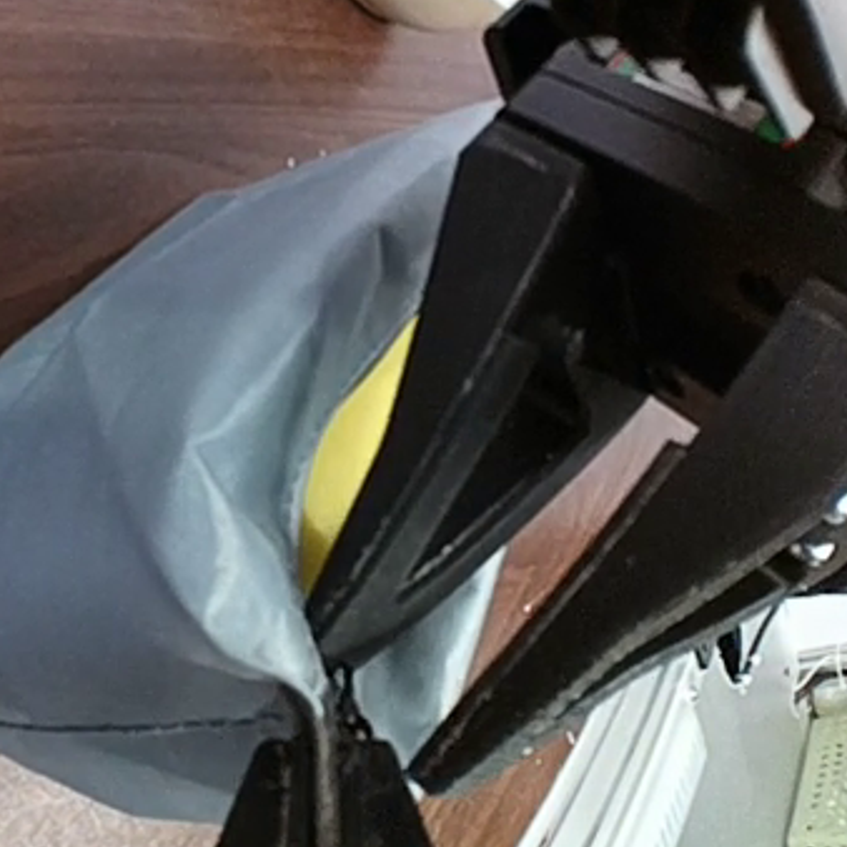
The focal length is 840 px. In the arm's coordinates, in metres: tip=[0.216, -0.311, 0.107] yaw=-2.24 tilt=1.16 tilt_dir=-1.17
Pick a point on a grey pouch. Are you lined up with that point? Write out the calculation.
Grey pouch: pixel (83, 545)
Going straight down, the gripper lands at: (163, 773)
Gap right in the image ≈ -0.022 m
Gap up in the image ≈ 0.030 m
Image right, in the arm's axes = (cos(yaw), sin(yaw)) = (cos(-2.24), sin(-2.24)) = (-0.620, -0.784)
Image up, in the arm's axes = (-sin(yaw), cos(yaw)) = (0.784, -0.620)
Move = gap right · image right + gap up · image up = -0.022 · (-0.620, -0.784) + 0.030 · (0.784, -0.620) = (0.037, -0.001) m
Goal = tip + move = (0.216, -0.311) + (0.037, -0.001) = (0.253, -0.312) m
Length of the move = √(0.037² + (-0.001)²) = 0.037 m
Lined up (within 0.02 m)? 0.037 ≥ 0.02, so no
